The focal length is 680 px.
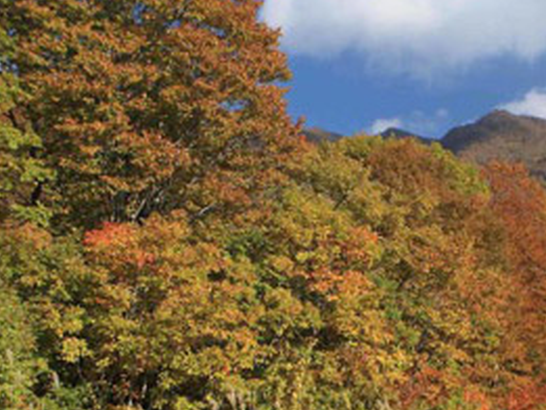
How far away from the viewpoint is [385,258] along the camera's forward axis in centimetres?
1773

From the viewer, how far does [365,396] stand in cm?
1379

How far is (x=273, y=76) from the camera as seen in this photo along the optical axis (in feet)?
63.2

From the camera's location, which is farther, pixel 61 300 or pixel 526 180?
pixel 526 180

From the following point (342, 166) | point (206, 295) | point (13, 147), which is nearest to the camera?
point (206, 295)

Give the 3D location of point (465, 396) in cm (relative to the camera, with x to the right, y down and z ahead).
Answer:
(543, 547, 1855)

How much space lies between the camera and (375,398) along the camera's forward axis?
1396 centimetres

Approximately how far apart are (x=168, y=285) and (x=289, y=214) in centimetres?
355

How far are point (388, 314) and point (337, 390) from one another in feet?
12.6

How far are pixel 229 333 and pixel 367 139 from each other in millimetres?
30878

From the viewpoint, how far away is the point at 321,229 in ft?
50.0

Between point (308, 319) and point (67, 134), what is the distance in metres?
7.60

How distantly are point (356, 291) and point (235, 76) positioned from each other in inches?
270

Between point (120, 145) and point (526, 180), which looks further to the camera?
point (526, 180)

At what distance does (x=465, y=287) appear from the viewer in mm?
17964

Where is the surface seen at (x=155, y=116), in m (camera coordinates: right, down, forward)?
(-2.78, -2.22, 18.18)

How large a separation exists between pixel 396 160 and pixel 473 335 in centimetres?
1788

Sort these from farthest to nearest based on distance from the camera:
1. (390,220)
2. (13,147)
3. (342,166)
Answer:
(342,166)
(390,220)
(13,147)

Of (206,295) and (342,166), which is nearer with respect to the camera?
(206,295)

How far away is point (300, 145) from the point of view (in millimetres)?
19832

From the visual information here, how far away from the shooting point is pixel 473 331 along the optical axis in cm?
1899

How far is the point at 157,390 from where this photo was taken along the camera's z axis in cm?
1399

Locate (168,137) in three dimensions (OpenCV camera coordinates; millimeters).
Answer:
(-2525, -1728, 18483)
